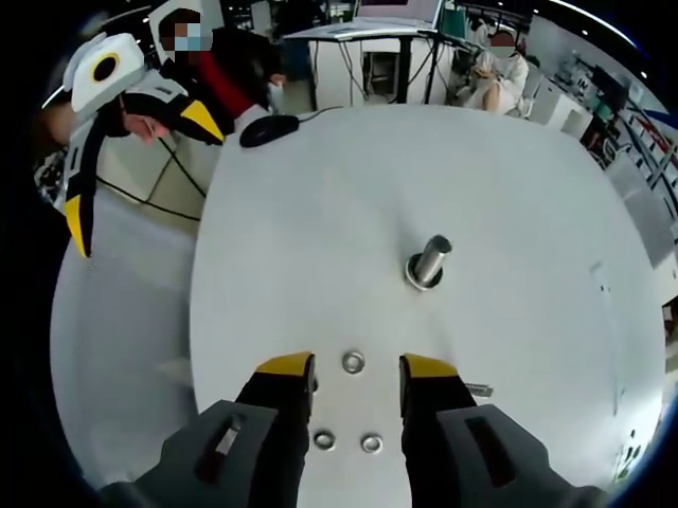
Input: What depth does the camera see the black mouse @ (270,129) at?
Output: 0.318 m or so.
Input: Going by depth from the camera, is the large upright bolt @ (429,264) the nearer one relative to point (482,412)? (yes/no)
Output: No
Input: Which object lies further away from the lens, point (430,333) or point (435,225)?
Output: The more distant is point (435,225).
